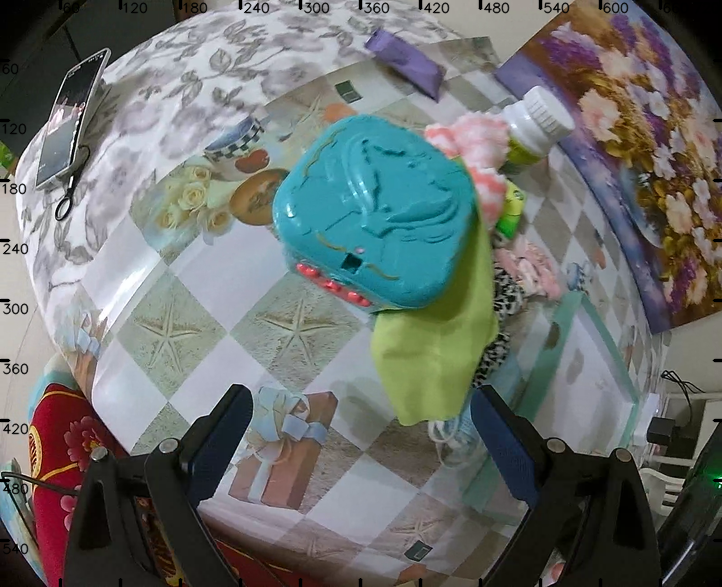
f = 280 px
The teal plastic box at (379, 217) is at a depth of 0.10 metres.
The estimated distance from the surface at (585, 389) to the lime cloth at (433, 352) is 0.25 metres.
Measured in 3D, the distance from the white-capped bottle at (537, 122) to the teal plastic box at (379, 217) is 0.19 metres.
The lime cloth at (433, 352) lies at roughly 0.16 metres from the camera.
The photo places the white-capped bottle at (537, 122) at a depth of 0.15 metres.
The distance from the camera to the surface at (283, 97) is 0.18 metres.
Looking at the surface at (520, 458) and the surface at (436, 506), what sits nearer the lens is the surface at (520, 458).
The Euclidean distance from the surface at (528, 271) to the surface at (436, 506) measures 0.21 metres.
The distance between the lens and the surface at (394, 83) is 0.22 metres.
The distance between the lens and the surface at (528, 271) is 0.20 metres.
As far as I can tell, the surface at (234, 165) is 0.17 metres from the camera.
